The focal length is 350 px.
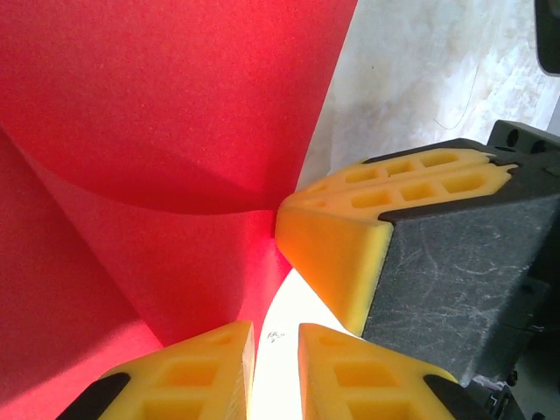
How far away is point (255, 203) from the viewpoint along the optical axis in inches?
4.42

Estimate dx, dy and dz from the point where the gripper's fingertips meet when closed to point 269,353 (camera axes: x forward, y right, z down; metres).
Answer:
(0.056, -0.003, 0.027)

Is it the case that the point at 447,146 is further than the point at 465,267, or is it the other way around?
the point at 447,146

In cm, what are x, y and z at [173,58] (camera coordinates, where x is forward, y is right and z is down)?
(7.8, -2.3, -3.5)

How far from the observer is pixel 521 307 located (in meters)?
0.082

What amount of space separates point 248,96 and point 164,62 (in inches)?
1.03

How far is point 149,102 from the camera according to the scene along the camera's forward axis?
3.05 inches

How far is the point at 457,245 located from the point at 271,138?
0.061 meters

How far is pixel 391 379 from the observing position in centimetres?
6.6

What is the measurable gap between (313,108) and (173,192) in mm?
56

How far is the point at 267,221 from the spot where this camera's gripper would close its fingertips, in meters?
0.040

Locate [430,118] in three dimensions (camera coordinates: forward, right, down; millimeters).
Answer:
(183, 83, -50)

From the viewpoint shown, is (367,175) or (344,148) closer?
(367,175)

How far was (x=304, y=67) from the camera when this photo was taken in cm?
10.7

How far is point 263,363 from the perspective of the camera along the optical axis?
0.490 feet

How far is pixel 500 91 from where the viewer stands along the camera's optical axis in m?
0.253

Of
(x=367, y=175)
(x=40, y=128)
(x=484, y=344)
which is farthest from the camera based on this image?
(x=367, y=175)

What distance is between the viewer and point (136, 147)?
0.259 feet

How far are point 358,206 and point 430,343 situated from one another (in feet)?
0.128

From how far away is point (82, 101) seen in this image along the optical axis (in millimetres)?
68

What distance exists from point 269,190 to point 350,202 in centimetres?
3.1

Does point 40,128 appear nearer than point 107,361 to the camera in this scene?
Yes

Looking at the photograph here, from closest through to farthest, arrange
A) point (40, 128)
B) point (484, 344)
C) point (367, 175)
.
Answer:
point (40, 128) → point (484, 344) → point (367, 175)

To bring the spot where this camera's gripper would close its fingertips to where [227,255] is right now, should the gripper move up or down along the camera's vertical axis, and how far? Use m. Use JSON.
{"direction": "up", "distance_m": 0.021}

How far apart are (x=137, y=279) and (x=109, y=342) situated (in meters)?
0.019

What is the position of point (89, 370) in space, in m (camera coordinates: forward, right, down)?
(0.090, -0.049, 0.042)

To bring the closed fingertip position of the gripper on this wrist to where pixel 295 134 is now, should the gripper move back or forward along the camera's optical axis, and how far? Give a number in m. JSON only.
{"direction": "forward", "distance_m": 0.021}
